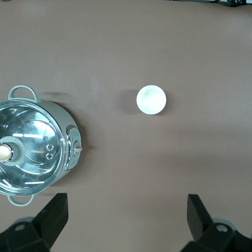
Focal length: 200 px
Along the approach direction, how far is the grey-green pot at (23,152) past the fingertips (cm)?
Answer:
30.8 cm.
